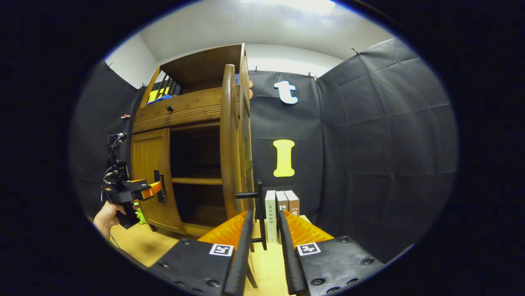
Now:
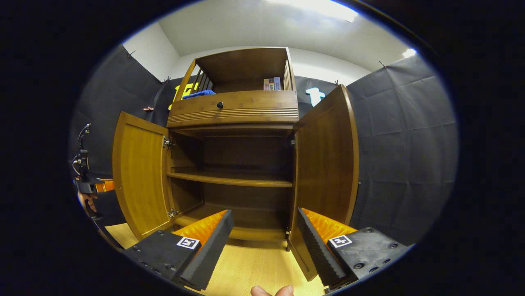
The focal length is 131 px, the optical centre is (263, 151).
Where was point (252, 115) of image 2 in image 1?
[196, 115]
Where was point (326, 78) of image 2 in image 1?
[299, 71]
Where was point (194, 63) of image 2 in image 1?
[159, 70]
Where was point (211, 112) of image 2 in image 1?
[163, 116]
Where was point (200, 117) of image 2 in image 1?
[156, 122]
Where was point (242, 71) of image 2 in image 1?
[205, 71]
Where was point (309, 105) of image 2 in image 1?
[277, 99]
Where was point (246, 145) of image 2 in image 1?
[211, 144]
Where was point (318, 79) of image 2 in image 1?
[289, 72]
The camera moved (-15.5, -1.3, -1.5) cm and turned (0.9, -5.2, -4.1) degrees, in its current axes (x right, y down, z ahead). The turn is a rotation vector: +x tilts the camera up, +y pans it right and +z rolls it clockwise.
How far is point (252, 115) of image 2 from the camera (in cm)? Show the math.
Match in image 1: (196, 115)
Lens distortion: too large to triangulate
Estimated depth ≈ 45.5 cm
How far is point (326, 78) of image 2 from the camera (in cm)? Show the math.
Match in image 1: (299, 71)
Lens distortion: too large to triangulate
Estimated depth ≈ 115.2 cm
